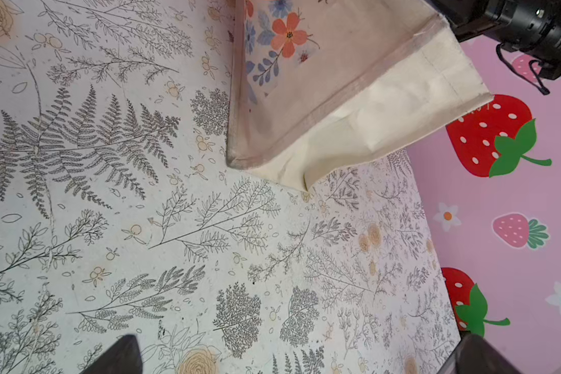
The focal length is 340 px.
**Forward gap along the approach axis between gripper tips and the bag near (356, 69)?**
239 millimeters

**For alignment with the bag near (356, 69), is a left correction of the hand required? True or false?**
false

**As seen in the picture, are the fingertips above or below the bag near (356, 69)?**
below

